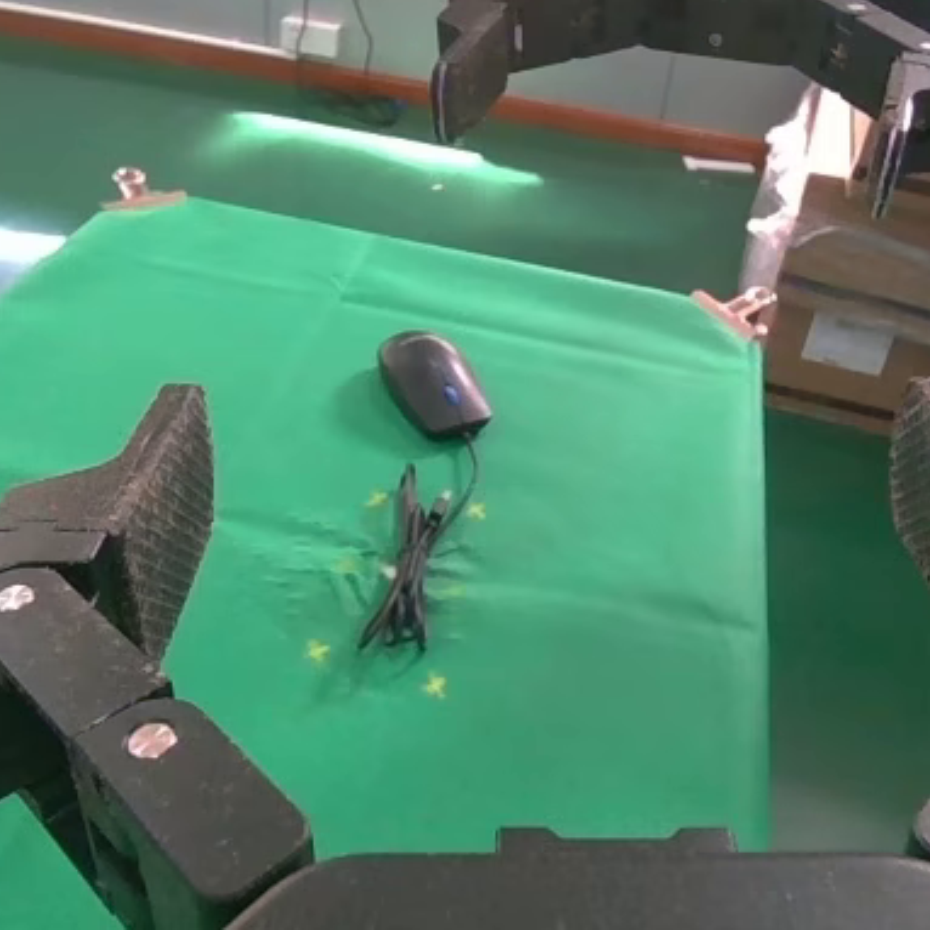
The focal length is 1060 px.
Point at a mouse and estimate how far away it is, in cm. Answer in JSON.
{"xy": [438, 380], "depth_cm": 73.4}
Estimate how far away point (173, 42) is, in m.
3.164
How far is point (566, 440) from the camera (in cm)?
73.1
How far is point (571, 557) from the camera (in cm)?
63.7
